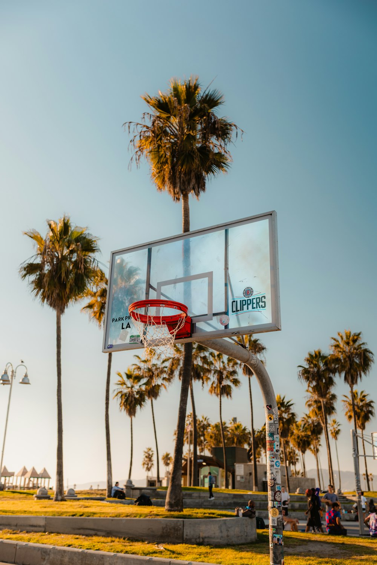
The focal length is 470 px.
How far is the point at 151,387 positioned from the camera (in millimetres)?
45969

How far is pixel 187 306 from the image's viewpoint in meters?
10.1

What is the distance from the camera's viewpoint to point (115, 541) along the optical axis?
43.3ft

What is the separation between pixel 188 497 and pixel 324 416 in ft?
66.7

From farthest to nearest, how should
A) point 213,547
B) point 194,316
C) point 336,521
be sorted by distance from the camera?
1. point 336,521
2. point 213,547
3. point 194,316

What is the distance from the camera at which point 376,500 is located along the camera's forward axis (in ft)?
134

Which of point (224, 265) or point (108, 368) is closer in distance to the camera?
point (224, 265)

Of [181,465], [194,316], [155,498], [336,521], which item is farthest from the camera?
[155,498]

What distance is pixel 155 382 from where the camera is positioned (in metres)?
46.0

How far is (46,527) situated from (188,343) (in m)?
7.79

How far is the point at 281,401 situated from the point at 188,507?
108 ft

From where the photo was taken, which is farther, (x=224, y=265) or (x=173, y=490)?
(x=173, y=490)

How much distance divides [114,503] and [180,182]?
15937 millimetres

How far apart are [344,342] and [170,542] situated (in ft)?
113

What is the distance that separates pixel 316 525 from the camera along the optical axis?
54.0 feet

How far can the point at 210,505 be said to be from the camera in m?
27.0

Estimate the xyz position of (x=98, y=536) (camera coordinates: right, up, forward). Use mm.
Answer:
(-2692, -7624, 13953)

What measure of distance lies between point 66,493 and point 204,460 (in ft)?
62.6

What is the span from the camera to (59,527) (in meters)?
14.6

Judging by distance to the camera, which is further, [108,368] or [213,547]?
[108,368]

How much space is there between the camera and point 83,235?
84.1 feet

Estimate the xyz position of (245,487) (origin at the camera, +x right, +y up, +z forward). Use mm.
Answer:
(6178, -22352, 50750)

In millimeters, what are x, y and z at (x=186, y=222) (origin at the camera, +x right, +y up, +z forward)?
(-74, 2631, 20391)
